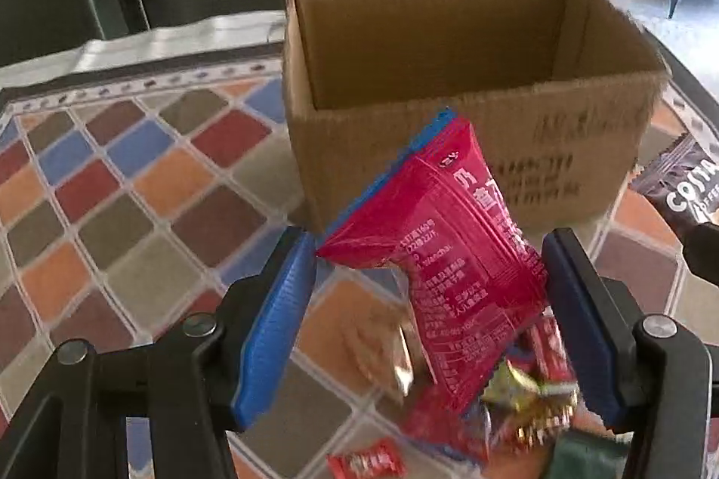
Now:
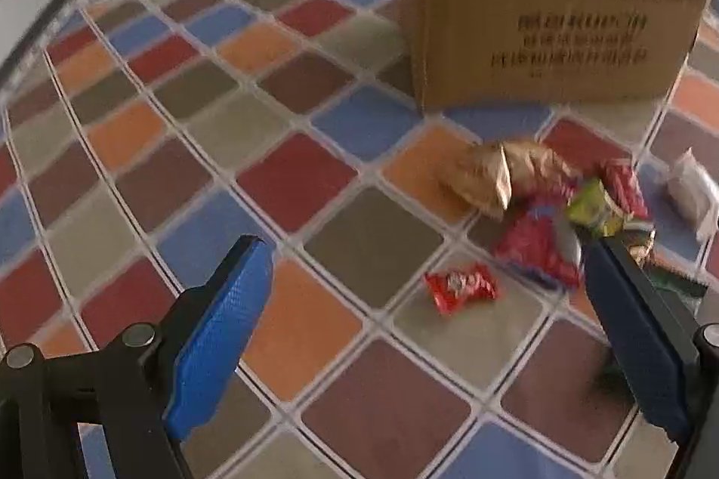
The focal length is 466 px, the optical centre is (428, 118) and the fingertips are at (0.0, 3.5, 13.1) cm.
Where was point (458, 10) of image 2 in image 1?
[343, 183]
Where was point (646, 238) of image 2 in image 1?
[566, 402]
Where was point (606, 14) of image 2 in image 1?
[522, 160]
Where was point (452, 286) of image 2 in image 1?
[354, 469]
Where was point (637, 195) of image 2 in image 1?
[559, 356]
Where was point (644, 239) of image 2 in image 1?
[563, 403]
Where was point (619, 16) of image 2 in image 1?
[538, 160]
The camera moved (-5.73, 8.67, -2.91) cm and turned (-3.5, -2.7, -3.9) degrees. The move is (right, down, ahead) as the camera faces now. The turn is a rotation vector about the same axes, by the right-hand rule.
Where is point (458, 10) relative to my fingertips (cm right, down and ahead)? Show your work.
Same point in image 1: (343, 183)
Lens distortion: small
Corrected for the turn = (343, 183) rotated by (3.5, 2.7, 3.9) degrees = (363, 149)
Disparity in y = 149 − 10 = 139 px
Pixels from centre = 149 − 118 = 31 px
Depth = (focal length × move down − pixels from centre × move ahead) / disparity = (466 × 8.67 − 31 × (-2.91)) / 139 = (4040.22 − (-90.21)) / 139 = 4130.43 / 139 = 29.7 cm
Right of the camera = (x − centre x) × depth / focal length = (458 − 428) × 29.7 / 466 = 1.9 cm
Down from the camera = (y − centre y) × depth / focal length = (10 − 118) × 29.7 / 466 = -6.9 cm
From the fingertips = (right, down, depth) − fingertips = (1.9, -6.9, 29.7) − (0.0, 3.5, 13.1) = (1.9, -10.4, 16.6) cm
Between the fingers? no
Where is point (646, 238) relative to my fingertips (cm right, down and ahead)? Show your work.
Same point in image 1: (566, 402)
Lens distortion: too large to triangulate
Depth ≈ 26.7 cm
Right of the camera ≈ 14.0 cm
Down from the camera ≈ 7.7 cm
From the fingertips = (right, down, depth) − fingertips = (14.0, 7.7, 26.7) − (0.0, 3.5, 13.1) = (14.0, 4.2, 13.6) cm
Between the fingers? no
